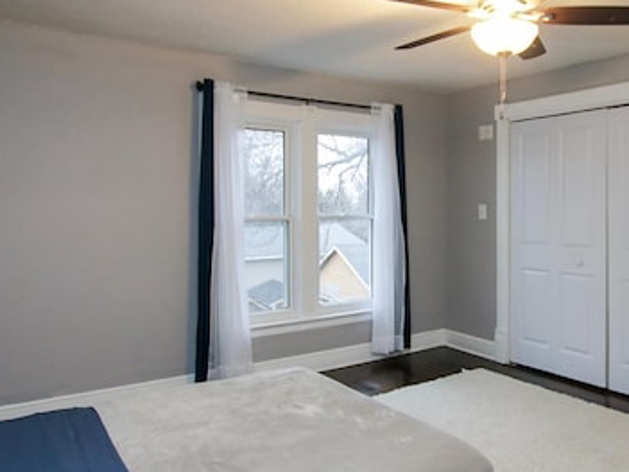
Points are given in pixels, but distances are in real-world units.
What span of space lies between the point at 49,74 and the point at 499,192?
3374mm

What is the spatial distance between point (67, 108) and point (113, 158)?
396mm

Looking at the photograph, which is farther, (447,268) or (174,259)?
(447,268)

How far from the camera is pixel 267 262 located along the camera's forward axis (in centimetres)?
470

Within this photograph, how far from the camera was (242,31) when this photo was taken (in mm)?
3612

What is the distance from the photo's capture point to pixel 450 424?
3.46 meters

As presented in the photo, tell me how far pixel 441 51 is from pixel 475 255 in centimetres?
200

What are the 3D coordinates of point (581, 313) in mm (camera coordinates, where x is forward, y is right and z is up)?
(4076, 2039, -591)

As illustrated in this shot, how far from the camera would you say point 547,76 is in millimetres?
4233

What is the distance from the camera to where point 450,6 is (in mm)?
2249

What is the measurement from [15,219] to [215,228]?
117 centimetres

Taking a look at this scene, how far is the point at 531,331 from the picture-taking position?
14.8ft

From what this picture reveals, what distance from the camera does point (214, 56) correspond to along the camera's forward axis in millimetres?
4283

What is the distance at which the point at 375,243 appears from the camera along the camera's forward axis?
4.94 metres

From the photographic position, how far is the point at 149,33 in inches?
148

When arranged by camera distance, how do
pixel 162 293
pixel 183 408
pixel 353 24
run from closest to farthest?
pixel 183 408
pixel 353 24
pixel 162 293

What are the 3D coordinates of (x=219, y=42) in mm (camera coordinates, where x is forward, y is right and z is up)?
(3902, -598, 1277)

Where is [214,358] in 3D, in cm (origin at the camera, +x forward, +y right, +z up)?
(427, -69, -87)

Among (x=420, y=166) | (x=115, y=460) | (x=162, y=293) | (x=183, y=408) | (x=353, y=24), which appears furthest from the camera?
(x=420, y=166)

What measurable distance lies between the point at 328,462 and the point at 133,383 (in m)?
2.61

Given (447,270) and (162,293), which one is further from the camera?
(447,270)

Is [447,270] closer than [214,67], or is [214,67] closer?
[214,67]

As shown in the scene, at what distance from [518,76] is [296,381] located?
314 centimetres
